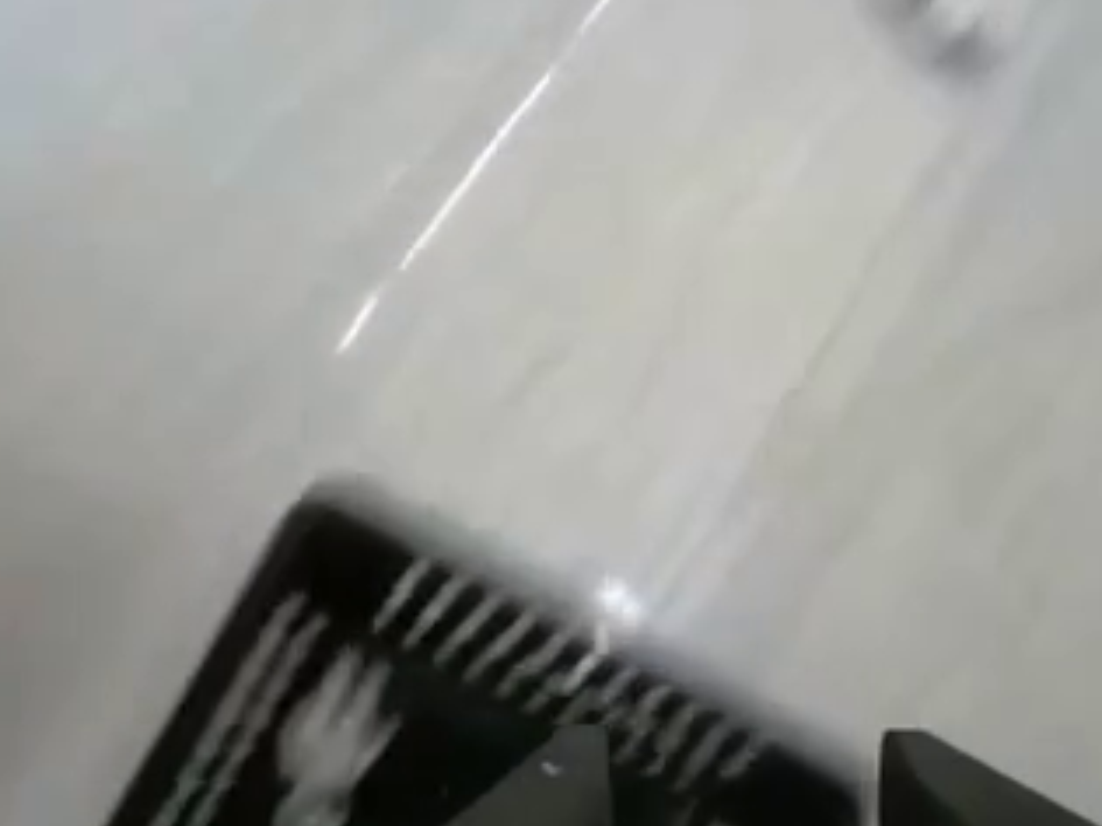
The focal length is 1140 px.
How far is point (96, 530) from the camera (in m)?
0.220
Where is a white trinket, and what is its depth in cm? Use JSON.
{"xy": [330, 754], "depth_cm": 21.6}
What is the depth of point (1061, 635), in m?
0.274
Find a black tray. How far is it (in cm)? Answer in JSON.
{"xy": [393, 712], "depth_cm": 22.4}
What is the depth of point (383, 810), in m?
0.222
